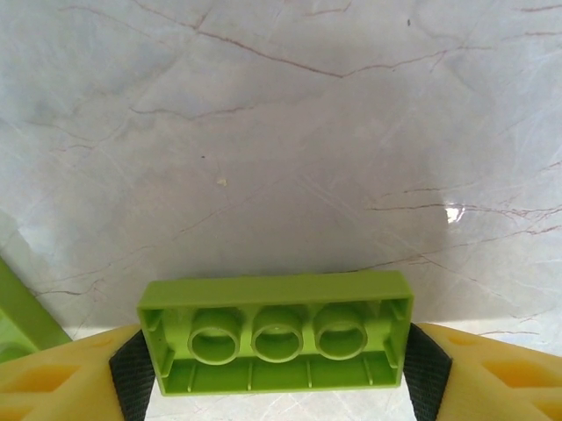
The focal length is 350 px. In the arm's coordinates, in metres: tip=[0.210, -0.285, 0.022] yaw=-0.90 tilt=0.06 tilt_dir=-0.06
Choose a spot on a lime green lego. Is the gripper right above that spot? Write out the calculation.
Lime green lego: pixel (277, 333)
Spot straight below the gripper: (278, 341)
Error right in the picture ≈ 0.000 m
Error up in the picture ≈ 0.004 m
Picture right, in the arm's axes = (cos(yaw), sin(yaw)) = (cos(-0.90), sin(-0.90)) = (0.622, -0.783)
Picture up, in the arm's axes = (-sin(yaw), cos(yaw)) = (0.783, 0.622)
Move = error right * picture right + error up * picture up = 0.000 * (0.622, -0.783) + 0.004 * (0.783, 0.622) = (0.003, 0.002) m
Goal = tip + move = (0.210, -0.285) + (0.003, 0.002) = (0.213, -0.283) m
Distance to move = sqrt(0.003^2 + 0.002^2) = 0.004 m
Lined up (within 0.02 m)? 0.004 < 0.02, so yes
